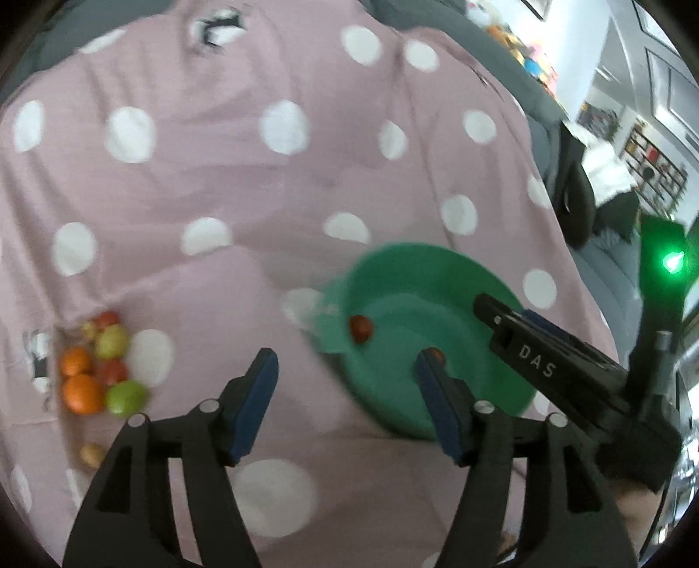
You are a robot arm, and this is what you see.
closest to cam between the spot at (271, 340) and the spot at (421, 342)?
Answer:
spot at (271, 340)
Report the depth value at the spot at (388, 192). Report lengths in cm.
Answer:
41.2
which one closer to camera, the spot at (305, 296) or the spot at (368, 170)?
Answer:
spot at (305, 296)
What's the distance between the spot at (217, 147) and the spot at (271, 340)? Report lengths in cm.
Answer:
22.7
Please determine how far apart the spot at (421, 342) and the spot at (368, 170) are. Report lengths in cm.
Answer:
27.6
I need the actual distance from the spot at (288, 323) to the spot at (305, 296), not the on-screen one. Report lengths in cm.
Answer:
4.5
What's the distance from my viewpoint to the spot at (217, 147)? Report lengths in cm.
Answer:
25.4
